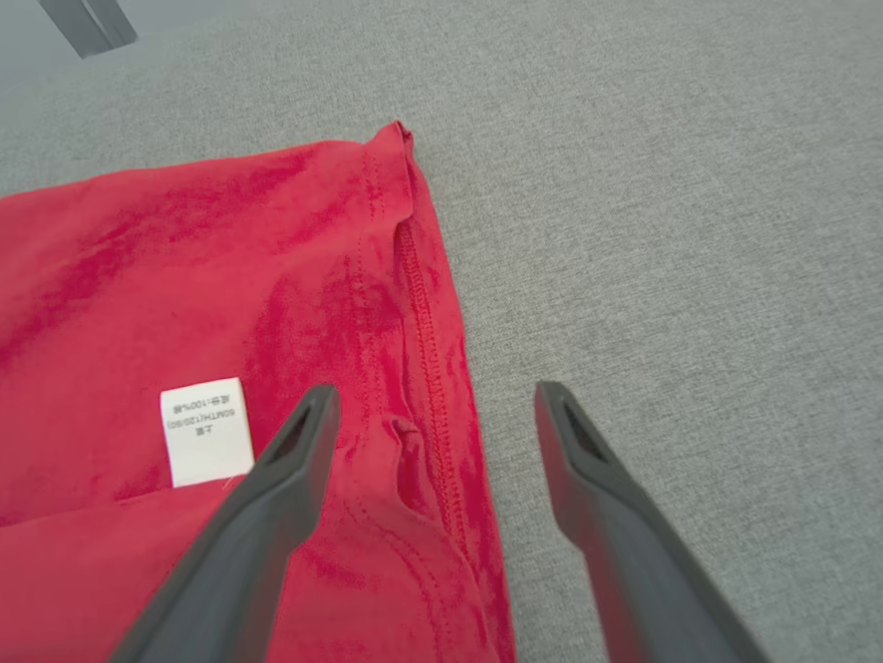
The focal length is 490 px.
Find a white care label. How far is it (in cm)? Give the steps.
Pixel: (201, 407)
Opposite edges: (198, 384), (214, 478)
Apparent span = √((214 − 198)² + (478 − 384)²) = 95 px
Real span ≈ 3.1 cm
Distance = focal length × real span ÷ apparent span = 490 × 3.1 ÷ 95 = 16.0 cm
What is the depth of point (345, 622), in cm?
14.6
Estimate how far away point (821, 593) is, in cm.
14.1
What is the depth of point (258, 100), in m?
0.260
